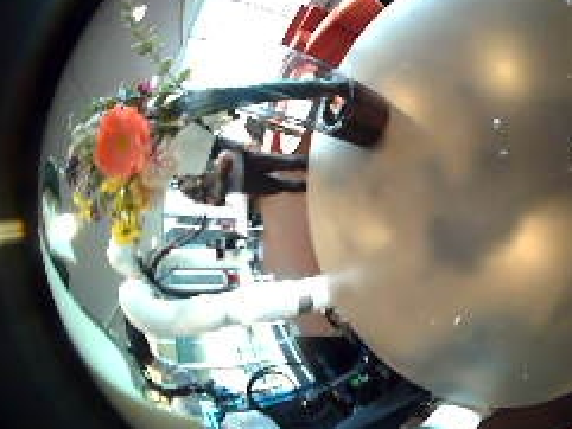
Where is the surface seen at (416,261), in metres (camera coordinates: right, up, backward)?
(0.183, -0.077, -0.209)

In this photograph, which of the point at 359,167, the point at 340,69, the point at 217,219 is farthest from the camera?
the point at 217,219

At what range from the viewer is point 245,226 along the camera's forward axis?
212.08 inches

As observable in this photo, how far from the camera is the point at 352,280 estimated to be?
359mm

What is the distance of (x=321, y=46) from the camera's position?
3.679 feet

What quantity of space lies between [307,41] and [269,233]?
357.5 cm

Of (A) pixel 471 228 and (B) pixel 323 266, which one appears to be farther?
(B) pixel 323 266

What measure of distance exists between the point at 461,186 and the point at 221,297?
55.8 centimetres

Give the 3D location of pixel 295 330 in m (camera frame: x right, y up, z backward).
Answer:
(0.020, -2.032, -2.935)

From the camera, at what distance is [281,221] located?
332.0cm

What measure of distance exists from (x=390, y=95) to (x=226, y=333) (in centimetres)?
423.4

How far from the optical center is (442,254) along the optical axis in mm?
169

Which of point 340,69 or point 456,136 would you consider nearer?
point 456,136

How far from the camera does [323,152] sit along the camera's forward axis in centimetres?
48.8

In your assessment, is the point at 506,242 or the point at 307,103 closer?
the point at 506,242

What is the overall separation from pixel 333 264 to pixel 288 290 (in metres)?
0.14

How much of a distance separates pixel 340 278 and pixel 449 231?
28.4 cm

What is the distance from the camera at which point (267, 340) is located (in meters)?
3.34

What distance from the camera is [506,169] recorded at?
0.279 ft

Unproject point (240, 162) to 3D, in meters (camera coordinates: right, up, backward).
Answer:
(-0.366, 0.392, -1.413)

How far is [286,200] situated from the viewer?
3100 millimetres

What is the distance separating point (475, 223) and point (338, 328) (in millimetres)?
573

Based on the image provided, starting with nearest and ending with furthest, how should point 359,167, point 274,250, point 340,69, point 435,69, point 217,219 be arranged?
point 435,69, point 359,167, point 340,69, point 274,250, point 217,219
